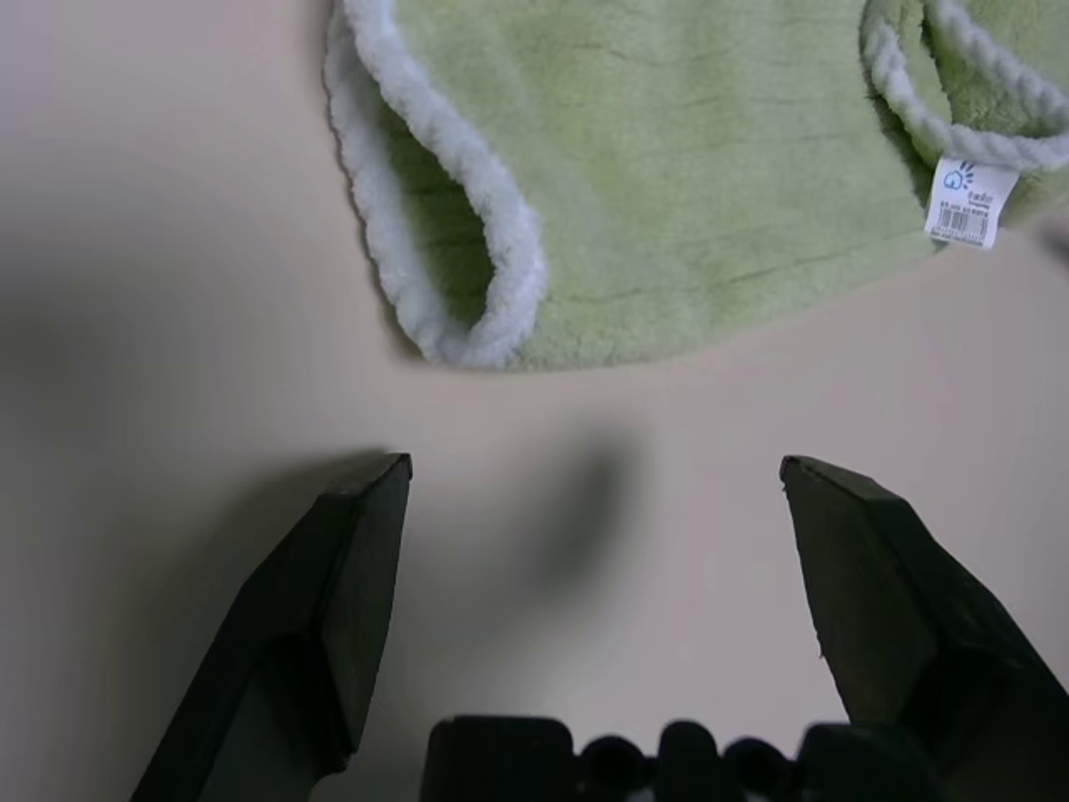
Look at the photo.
1. What is the depth value of the small white tag (cm)?
about 18.2 centimetres
2. Would you mind estimating how wide the small white tag is (cm)?
about 1.9 centimetres
